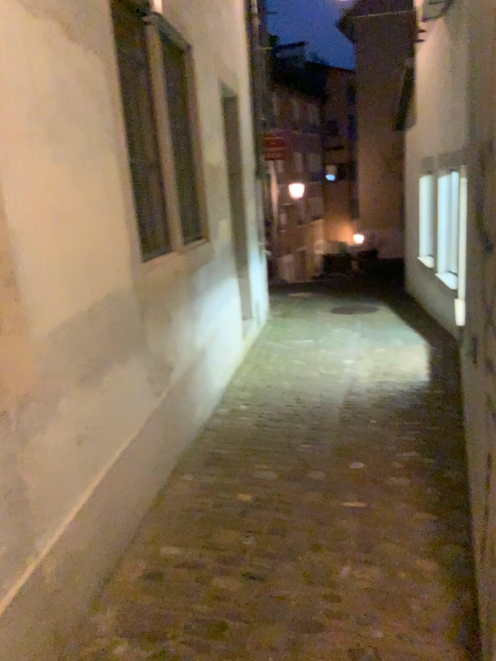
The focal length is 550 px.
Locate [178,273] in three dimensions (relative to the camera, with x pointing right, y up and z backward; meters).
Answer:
(-0.41, 0.30, -3.32)

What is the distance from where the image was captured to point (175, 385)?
122 inches

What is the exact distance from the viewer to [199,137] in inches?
165

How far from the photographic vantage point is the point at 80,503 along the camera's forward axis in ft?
5.95

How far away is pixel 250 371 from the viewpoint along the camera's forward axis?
15.1 feet

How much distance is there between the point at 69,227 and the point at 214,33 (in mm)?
3573

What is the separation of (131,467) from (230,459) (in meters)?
0.75

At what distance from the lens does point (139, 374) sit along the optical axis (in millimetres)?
2516

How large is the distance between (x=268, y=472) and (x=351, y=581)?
928 mm

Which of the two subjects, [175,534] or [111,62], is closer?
[175,534]

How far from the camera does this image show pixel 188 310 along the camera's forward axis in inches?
138

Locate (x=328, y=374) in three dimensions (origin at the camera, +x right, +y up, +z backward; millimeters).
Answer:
(654, -412, -4441)

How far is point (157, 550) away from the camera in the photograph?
2109mm

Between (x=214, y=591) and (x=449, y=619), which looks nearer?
(x=449, y=619)

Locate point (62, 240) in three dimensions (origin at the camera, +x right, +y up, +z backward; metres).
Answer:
(-0.60, 0.27, -1.80)

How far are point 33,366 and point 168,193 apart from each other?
6.17 feet

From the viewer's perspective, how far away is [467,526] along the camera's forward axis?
2.13 meters

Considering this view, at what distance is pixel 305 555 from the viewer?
204 cm

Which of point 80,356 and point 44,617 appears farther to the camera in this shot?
point 80,356

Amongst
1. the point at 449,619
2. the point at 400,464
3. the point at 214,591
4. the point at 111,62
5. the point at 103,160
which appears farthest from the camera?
the point at 400,464

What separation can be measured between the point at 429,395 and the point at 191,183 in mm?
2217

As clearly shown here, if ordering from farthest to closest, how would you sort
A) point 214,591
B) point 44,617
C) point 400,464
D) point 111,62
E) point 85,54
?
point 400,464, point 111,62, point 85,54, point 214,591, point 44,617

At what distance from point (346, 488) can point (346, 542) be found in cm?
45
